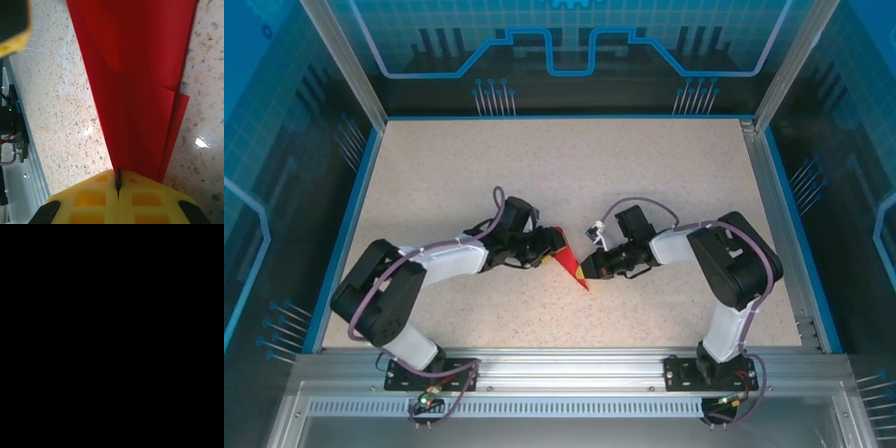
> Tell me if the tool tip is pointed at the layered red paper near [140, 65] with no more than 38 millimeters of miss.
nope
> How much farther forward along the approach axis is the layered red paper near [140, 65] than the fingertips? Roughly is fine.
approximately 25 millimeters
